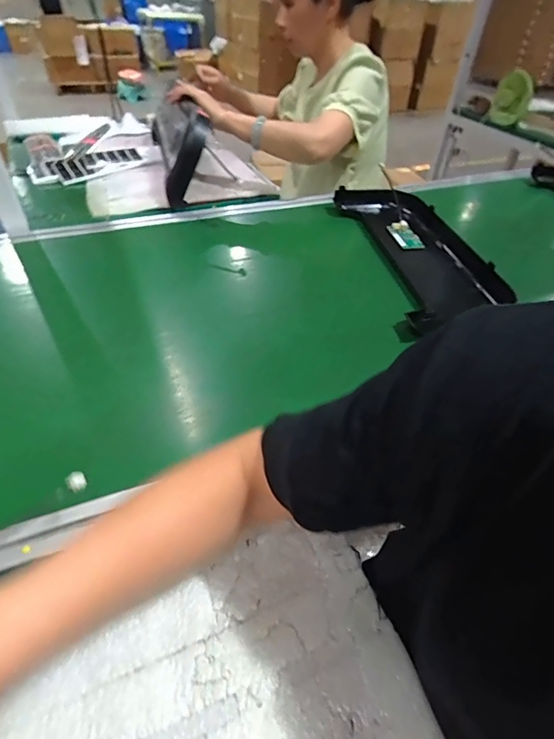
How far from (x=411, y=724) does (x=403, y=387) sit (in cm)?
24.5

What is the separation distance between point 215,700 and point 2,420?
1.363ft

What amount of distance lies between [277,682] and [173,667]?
0.080 metres

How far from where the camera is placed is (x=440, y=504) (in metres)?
0.233

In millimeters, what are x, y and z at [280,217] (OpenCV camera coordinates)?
(9, -350, 931)

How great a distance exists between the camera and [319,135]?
2.931ft

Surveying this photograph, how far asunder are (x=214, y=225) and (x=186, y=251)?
10.8 centimetres

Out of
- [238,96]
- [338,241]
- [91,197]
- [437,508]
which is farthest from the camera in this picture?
[238,96]

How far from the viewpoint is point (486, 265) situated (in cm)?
68.5

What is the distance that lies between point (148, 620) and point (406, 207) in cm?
92.3

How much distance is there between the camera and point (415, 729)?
11.20 inches

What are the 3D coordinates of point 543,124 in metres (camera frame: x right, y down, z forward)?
(1.046, -0.960, 1.584)

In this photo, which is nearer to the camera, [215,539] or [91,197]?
[215,539]

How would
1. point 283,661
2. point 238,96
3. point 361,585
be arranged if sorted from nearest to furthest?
point 283,661, point 361,585, point 238,96

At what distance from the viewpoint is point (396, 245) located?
826 millimetres

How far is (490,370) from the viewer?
0.204 meters

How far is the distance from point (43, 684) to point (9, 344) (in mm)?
460

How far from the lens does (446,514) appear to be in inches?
9.13

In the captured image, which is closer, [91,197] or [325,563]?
[325,563]

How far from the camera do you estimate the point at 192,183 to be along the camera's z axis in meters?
0.975

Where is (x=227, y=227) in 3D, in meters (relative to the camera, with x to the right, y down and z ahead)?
(-0.108, -0.311, 0.881)

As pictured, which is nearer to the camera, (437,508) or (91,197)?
(437,508)

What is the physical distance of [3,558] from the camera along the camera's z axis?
36.3 centimetres
